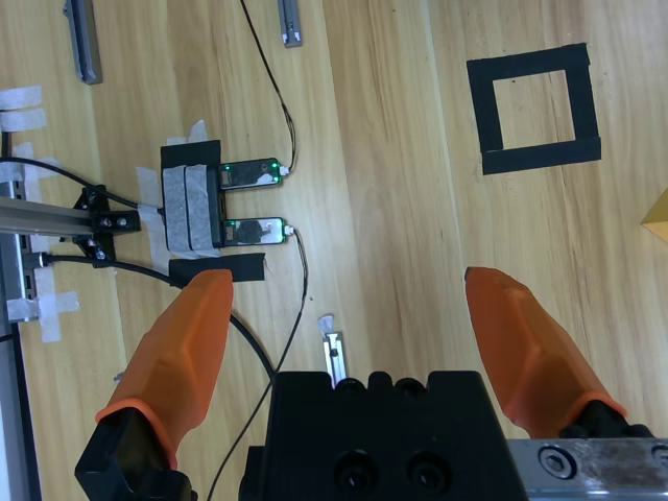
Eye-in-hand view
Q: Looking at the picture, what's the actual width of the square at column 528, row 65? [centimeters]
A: 10.3 cm
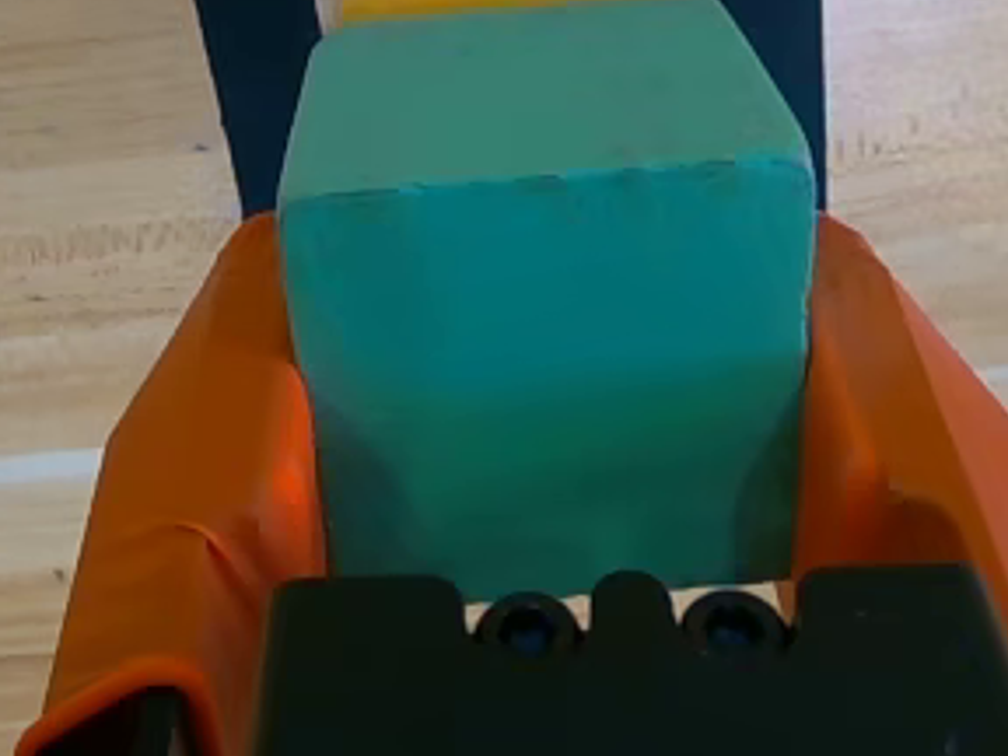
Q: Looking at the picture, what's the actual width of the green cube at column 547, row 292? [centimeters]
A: 4.1 cm
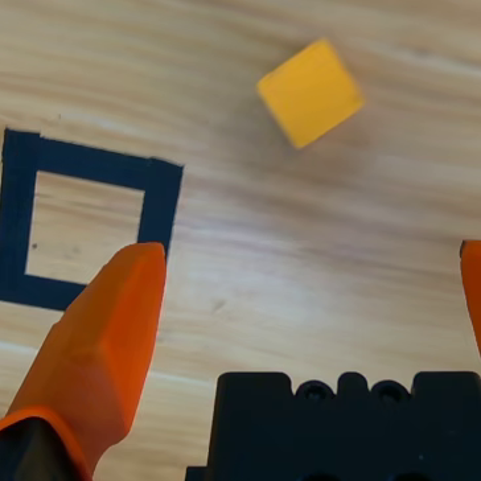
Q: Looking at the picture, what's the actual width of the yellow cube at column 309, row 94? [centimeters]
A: 4.1 cm
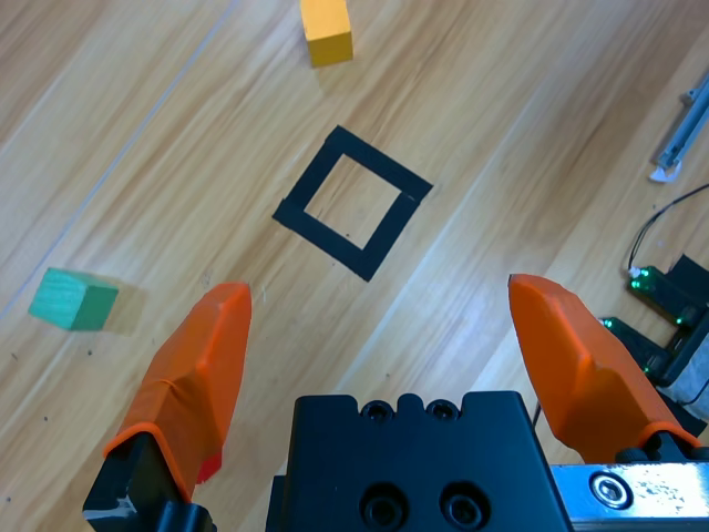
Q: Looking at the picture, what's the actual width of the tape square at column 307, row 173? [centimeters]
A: 10.0 cm
